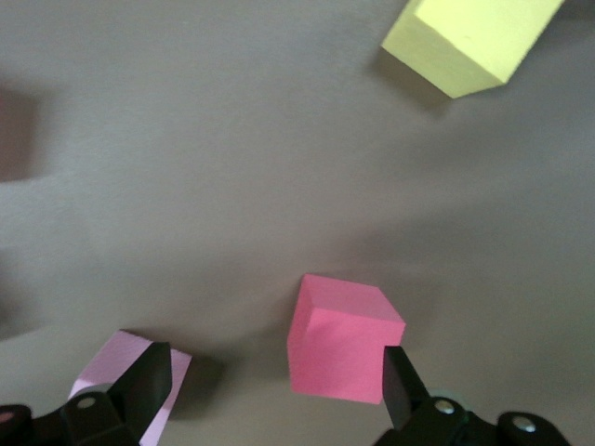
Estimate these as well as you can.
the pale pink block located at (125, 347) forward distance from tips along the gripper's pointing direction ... 86 mm
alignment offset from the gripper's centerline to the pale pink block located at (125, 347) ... left by 114 mm / down by 31 mm
